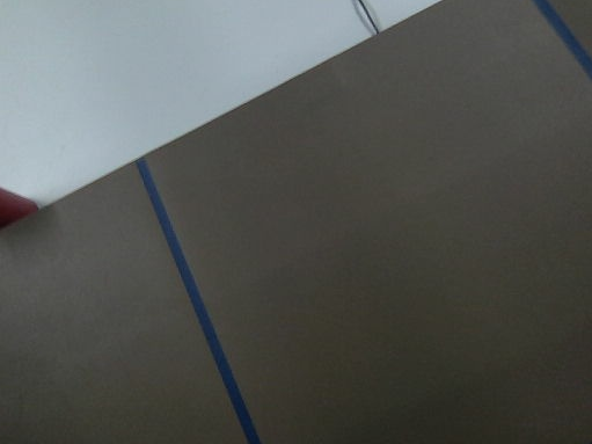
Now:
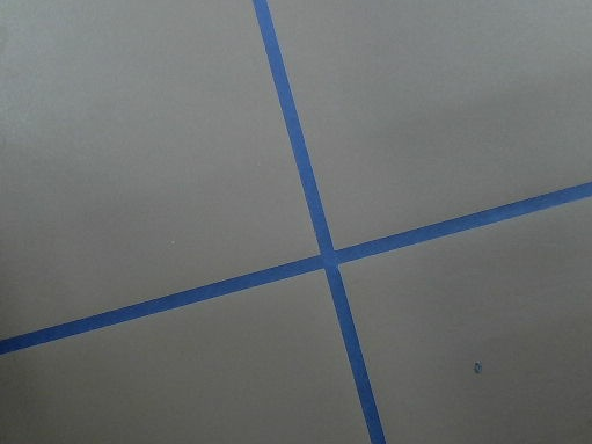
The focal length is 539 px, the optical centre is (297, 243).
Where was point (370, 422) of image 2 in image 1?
out of view
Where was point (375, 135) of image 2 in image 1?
[330, 443]
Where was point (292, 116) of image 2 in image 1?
[257, 435]
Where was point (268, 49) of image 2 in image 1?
[229, 378]
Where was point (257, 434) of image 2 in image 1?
out of view
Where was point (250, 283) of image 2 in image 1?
out of view
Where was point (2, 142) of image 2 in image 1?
out of view
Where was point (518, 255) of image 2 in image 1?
out of view
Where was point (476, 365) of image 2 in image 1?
out of view
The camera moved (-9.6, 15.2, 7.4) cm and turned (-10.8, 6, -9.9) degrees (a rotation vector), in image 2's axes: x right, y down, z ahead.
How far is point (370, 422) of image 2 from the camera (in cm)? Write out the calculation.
Same point in image 1: out of view, so can't triangulate
Depth by eye ~ 37.4 cm
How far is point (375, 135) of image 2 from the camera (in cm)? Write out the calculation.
Same point in image 1: (330, 443)
Lens distortion: small
Without the rotation = (330, 443) rotated by (10.8, -6, 9.9) degrees = (249, 332)
Disparity in y = 332 - 135 = 197 px
Pixels from centre = 332 - 243 = 89 px
Depth = (focal length * move down - pixels from centre * move ahead) / disparity = (539 * 15.2 - 89 * 7.4) / 197 = (8192.8 - 658.6) / 197 = 7534.2 / 197 = 38.2 cm
